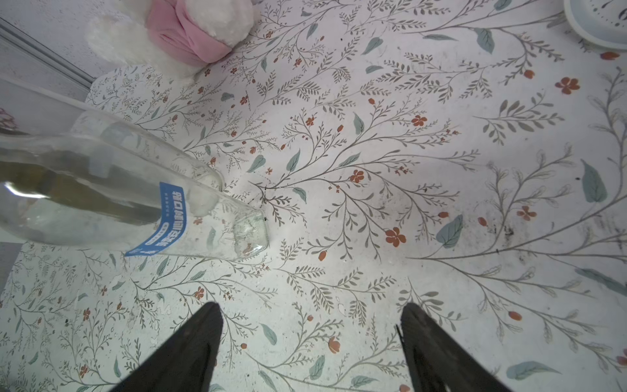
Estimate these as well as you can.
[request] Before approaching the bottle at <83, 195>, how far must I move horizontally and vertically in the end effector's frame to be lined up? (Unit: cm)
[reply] Move the gripper 13.7 centimetres left and 2.8 centimetres up.
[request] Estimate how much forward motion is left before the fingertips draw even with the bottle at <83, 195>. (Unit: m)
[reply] Around 0.053 metres to go.
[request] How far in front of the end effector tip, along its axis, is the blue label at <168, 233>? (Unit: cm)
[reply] About 7.4 centimetres, forward only.
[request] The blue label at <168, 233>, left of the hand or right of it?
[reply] Confirmed: left.
